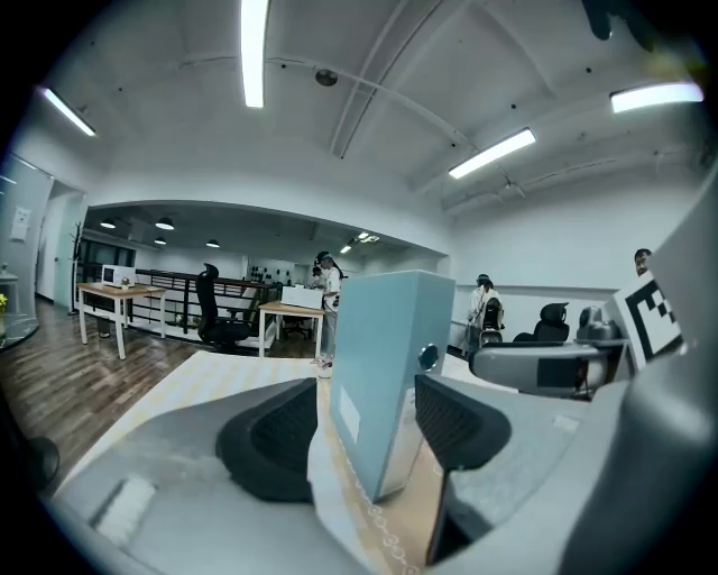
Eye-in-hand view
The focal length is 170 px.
### Looking at this photo, is pixel x=477, y=192 or pixel x=398, y=372 farther from where the picture was taken?
Pixel x=477, y=192

### Which sits closer to the camera, pixel x=238, y=327 or pixel x=424, y=283, in this frame?
Pixel x=424, y=283

### Need depth of pixel x=344, y=391 from the camera. Roughly is fine. Don't use digits.
Two hundred sixty-eight millimetres

### Give the 3D distance separating pixel x=477, y=192 and pixel x=432, y=286. Roughly is fine. Don't use digits.
Three thousand six hundred forty-two millimetres

### What distance is there between pixel x=238, y=327 and pixel x=424, y=283? Roughly is fine. Don't use digits.
Two thousand two hundred forty-six millimetres

### Identify the one closer to the camera: pixel x=294, y=357 or pixel x=432, y=286.
Pixel x=432, y=286

